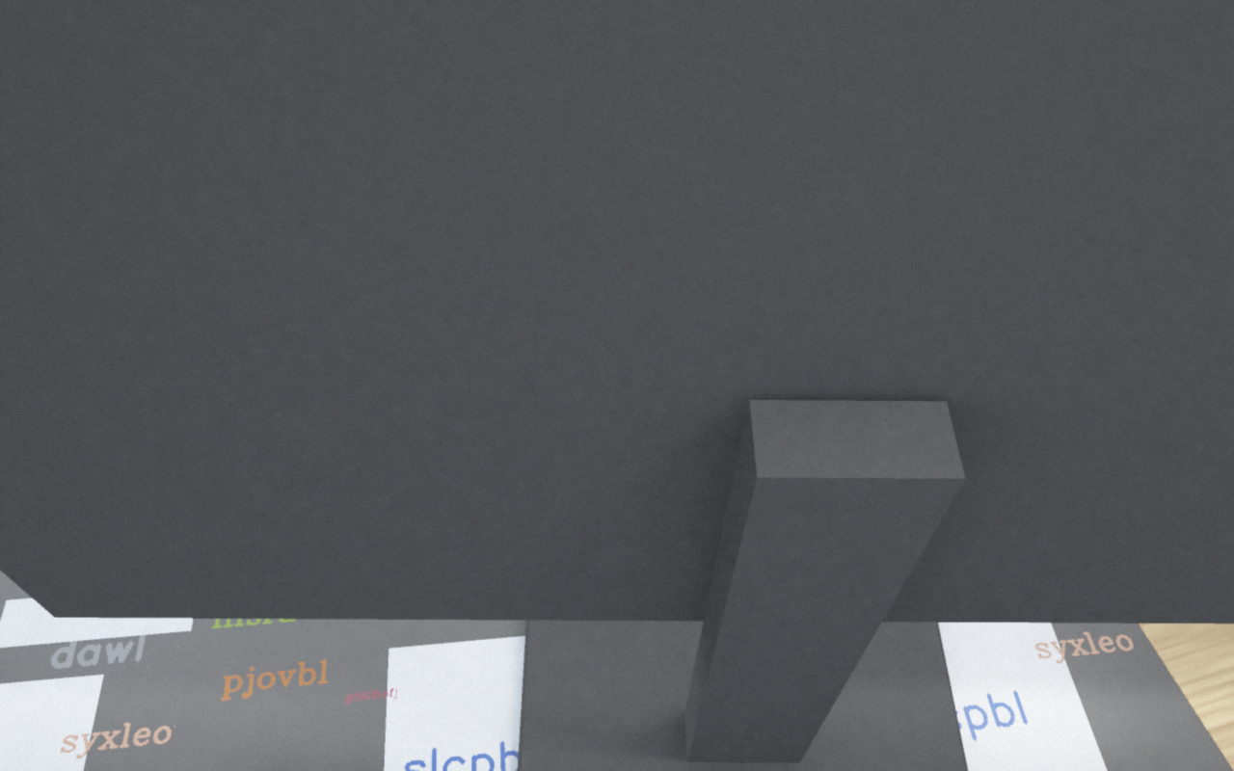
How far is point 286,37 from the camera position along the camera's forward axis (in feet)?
0.591

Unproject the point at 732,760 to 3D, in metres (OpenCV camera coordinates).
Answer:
(0.056, 0.182, 0.472)

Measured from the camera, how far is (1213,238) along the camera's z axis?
8.75 inches

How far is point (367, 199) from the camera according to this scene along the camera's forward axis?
0.698 feet

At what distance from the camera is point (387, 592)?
0.378 m

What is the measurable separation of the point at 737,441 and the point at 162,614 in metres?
0.256

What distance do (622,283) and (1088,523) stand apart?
7.90 inches

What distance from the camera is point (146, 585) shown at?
373 millimetres

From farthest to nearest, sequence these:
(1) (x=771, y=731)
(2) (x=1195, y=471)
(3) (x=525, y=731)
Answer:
(3) (x=525, y=731)
(1) (x=771, y=731)
(2) (x=1195, y=471)

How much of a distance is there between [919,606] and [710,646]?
3.45 inches

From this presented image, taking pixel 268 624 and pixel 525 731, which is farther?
pixel 268 624

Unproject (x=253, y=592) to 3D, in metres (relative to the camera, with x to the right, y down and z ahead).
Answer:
(-0.141, 0.080, 0.378)

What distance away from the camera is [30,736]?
488 mm

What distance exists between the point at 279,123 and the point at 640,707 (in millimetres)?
372

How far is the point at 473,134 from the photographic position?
0.651 feet

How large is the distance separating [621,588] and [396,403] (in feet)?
0.457

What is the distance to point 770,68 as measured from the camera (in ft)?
0.609

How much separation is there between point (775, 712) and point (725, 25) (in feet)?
1.034

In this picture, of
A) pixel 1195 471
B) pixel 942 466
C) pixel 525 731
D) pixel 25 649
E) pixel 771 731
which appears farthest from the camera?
pixel 25 649

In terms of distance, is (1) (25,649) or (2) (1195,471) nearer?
(2) (1195,471)

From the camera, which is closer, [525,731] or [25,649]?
[525,731]

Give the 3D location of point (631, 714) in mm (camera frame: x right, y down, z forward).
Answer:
(7, 165, 488)

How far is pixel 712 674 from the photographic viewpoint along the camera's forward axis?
37.5 centimetres
